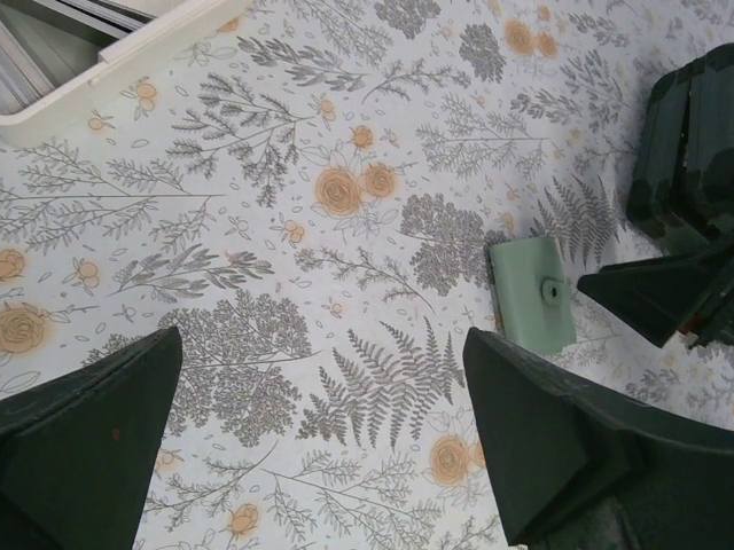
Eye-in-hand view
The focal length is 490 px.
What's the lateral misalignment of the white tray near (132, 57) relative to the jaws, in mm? left by 120 mm
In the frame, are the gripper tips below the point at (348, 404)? no
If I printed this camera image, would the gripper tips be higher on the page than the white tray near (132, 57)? no
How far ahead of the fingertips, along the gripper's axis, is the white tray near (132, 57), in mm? 214 mm
